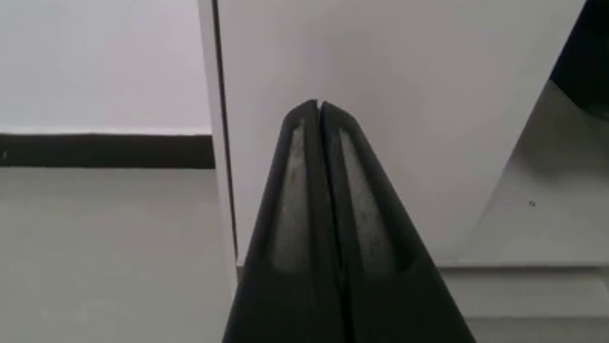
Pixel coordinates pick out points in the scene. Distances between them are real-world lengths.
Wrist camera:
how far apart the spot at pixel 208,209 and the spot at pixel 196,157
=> Between the spot at pixel 208,209 and the spot at pixel 196,157, the distance is 0.087 metres.
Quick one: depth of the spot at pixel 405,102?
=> The depth at the spot at pixel 405,102 is 0.386 metres.
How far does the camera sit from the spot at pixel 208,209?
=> Along the camera's viewing axis, the spot at pixel 208,209 is 0.764 metres out.
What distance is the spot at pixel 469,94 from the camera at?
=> The distance between the lens and the spot at pixel 469,94 is 0.385 metres.
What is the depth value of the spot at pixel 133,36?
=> Measured from the camera, the spot at pixel 133,36 is 0.642 metres away.
